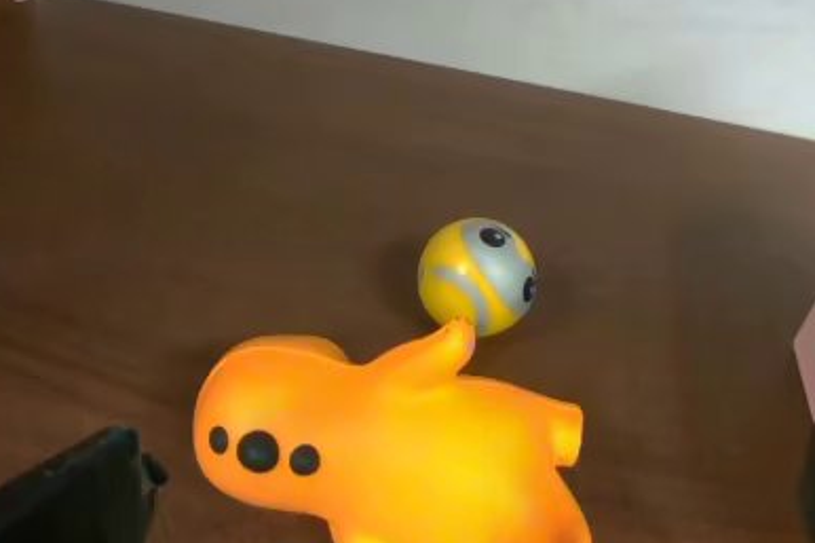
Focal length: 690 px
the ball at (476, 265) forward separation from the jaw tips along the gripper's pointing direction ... 195 mm.
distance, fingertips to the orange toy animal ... 128 mm.
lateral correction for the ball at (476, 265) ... Left: 3 mm.
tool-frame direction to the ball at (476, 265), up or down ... Down.
